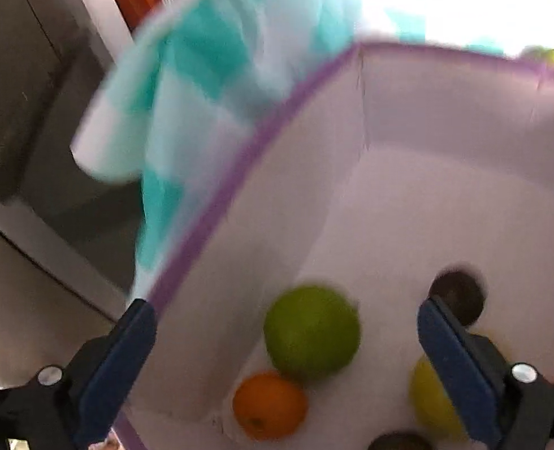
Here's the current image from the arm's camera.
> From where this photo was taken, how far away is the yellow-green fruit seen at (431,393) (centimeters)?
15.4 centimeters
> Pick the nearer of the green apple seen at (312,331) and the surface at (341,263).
the green apple seen at (312,331)
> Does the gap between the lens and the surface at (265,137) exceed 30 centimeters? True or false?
false
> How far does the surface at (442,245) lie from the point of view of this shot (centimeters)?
25.2 centimeters
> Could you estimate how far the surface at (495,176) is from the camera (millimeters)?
273 millimeters
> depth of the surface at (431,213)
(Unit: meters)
0.272 meters
